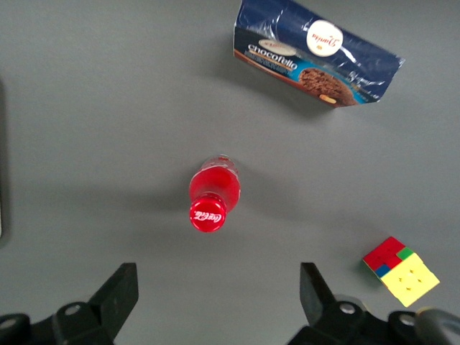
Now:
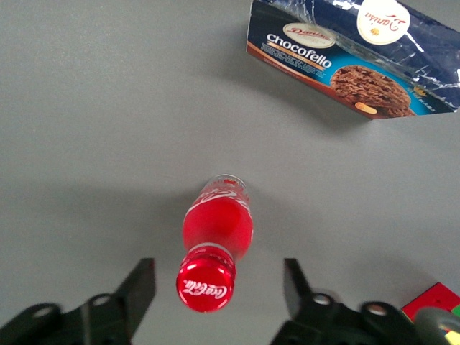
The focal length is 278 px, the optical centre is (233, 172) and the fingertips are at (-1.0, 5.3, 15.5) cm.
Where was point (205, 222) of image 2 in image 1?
[206, 180]
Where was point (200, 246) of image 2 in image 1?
[204, 193]
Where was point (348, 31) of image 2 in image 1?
[301, 46]
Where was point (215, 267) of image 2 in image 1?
[213, 203]
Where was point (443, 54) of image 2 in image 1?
[366, 62]
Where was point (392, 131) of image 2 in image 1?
[351, 117]
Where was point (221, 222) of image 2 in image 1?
[217, 180]
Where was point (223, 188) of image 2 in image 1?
[218, 162]
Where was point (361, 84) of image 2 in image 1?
[320, 81]
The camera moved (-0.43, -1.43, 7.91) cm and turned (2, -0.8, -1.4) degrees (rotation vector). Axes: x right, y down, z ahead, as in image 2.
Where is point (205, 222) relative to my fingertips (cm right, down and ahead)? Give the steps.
In image 1: (206, 180)
Lens distortion: small
With the camera's turn undone = (206, 180) rotated by (-2, 0.8, 1.4) degrees = (210, 189)
Shift in y = 189 − 222 = -33 px
Pixels from centre = 189 − 172 = 17 px
Depth = (focal length × move down − pixels from centre × move ahead) / shift = (278 × (-1.43) − 17 × 7.91) / (-33) = (-397.54 − 134.47) / (-33) = -532.01 / (-33) = 16.1 cm
Right of the camera = (x − centre x) × depth / focal length = (205 − 233) × 16.1 / 278 = -1.6 cm
Down from the camera = (y − centre y) × depth / focal length = (222 − 172) × 16.1 / 278 = 2.9 cm
From the fingertips = (right, down, depth) − fingertips = (-1.6, 2.9, 16.1) − (-1.0, 5.3, 15.5) = (-0.6, -2.4, 0.6) cm
Between the fingers? no
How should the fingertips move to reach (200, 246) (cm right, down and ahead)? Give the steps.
In image 1: (204, 193)
Lens distortion: small
With the camera's turn undone = (204, 193) rotated by (-2, 0.8, 1.4) degrees = (207, 202)
Shift in y = 202 − 246 = -44 px
Pixels from centre = 202 − 172 = 30 px
Depth = (focal length × move down − pixels from centre × move ahead) / shift = (278 × (-1.43) − 30 × 7.91) / (-44) = (-397.54 − 237.3) / (-44) = -634.84 / (-44) = 14.4 cm
Right of the camera = (x − centre x) × depth / focal length = (200 − 233) × 14.4 / 278 = -1.7 cm
Down from the camera = (y − centre y) × depth / focal length = (246 − 172) × 14.4 / 278 = 3.8 cm
From the fingertips = (right, down, depth) − fingertips = (-1.7, 3.8, 14.4) − (-1.0, 5.3, 15.5) = (-0.7, -1.5, -1.1) cm
Between the fingers? maybe
